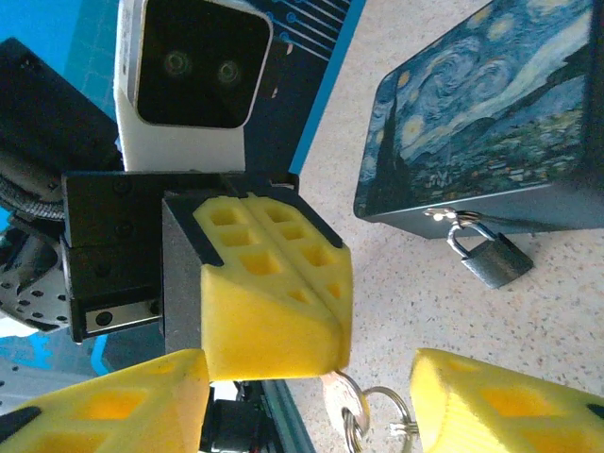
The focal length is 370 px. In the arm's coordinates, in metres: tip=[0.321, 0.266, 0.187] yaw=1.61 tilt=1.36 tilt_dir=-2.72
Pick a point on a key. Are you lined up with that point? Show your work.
Key: at (339, 394)
Going straight down, the gripper lands at: (308, 367)
Offset right in the picture: about -0.001 m
Offset up in the picture: about -0.005 m
Picture right, in the arm's axes = (cos(yaw), sin(yaw)) = (cos(1.61), sin(1.61)) = (-0.039, 0.999)
Picture up, in the arm's axes = (-sin(yaw), cos(yaw)) = (-0.999, -0.039)
Move = offset right * picture right + offset up * picture up = -0.001 * (-0.039, 0.999) + (-0.005) * (-0.999, -0.039) = (0.005, -0.001) m
Goal = tip + move = (0.321, 0.266) + (0.005, -0.001) = (0.326, 0.265) m
Distance to move = sqrt(0.005^2 + (-0.001)^2) = 0.005 m
Lined up (within 0.02 m)? 0.005 < 0.02, so yes
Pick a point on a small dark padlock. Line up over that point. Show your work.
Small dark padlock: at (493, 258)
Going straight down, the gripper lands at: (308, 367)
Offset right in the picture: about -0.025 m, ignoring height (the point only appears right of the landing spot because of the viewpoint)
Offset up in the picture: about 0.100 m
Picture right, in the arm's axes = (cos(yaw), sin(yaw)) = (cos(1.61), sin(1.61)) = (-0.039, 0.999)
Picture up, in the arm's axes = (-sin(yaw), cos(yaw)) = (-0.999, -0.039)
Move = offset right * picture right + offset up * picture up = -0.025 * (-0.039, 0.999) + 0.100 * (-0.999, -0.039) = (-0.099, -0.029) m
Goal = tip + move = (0.321, 0.266) + (-0.099, -0.029) = (0.222, 0.237) m
Distance to move = sqrt((-0.099)^2 + (-0.029)^2) = 0.103 m
Lined up already (within 0.02 m)? 0.103 >= 0.02, so no
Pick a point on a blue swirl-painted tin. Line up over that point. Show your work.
Blue swirl-painted tin: at (481, 124)
Going straight down, the gripper lands at: (308, 367)
Offset right in the picture: about 0.026 m
Offset up in the picture: about 0.141 m
Picture right, in the arm's axes = (cos(yaw), sin(yaw)) = (cos(1.61), sin(1.61)) = (-0.039, 0.999)
Picture up, in the arm's axes = (-sin(yaw), cos(yaw)) = (-0.999, -0.039)
Move = offset right * picture right + offset up * picture up = 0.026 * (-0.039, 0.999) + 0.141 * (-0.999, -0.039) = (-0.142, 0.020) m
Goal = tip + move = (0.321, 0.266) + (-0.142, 0.020) = (0.179, 0.286) m
Distance to move = sqrt((-0.142)^2 + 0.020^2) = 0.143 m
Lined up already (within 0.02 m)? 0.143 >= 0.02, so no
